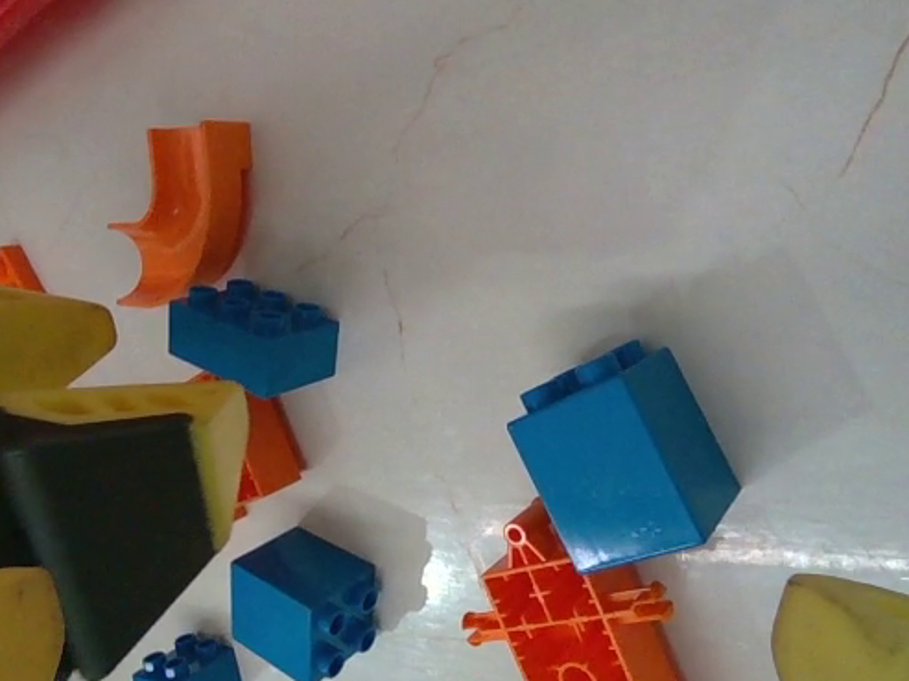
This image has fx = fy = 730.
**From the gripper's fingertips, which is farther away: the long orange studded lego at (585, 637) or the curved orange brick at (187, 237)?**
The curved orange brick.

**Which is farther from the tips of the gripper's fingers, the blue block at (618, 447) or the blue brick at (266, 342)?**
The blue brick.

